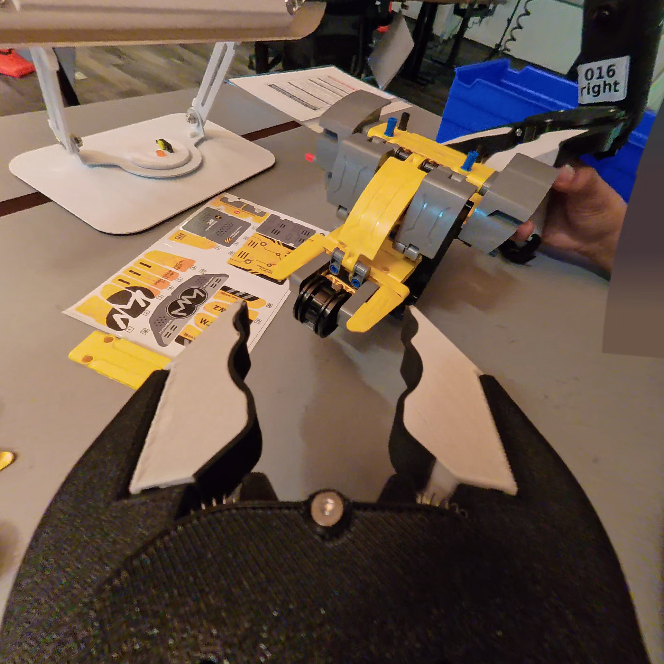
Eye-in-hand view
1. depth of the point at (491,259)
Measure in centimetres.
31.6 cm or so.
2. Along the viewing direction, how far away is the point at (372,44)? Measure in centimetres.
Roughly 278.1 cm from the viewpoint.
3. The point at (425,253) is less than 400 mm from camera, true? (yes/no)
Yes.
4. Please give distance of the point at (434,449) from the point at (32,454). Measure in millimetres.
They're about 204 mm apart.
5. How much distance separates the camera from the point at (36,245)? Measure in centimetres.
It's 22.4 cm away.
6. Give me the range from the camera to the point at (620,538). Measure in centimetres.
Estimated at 17.3 cm.
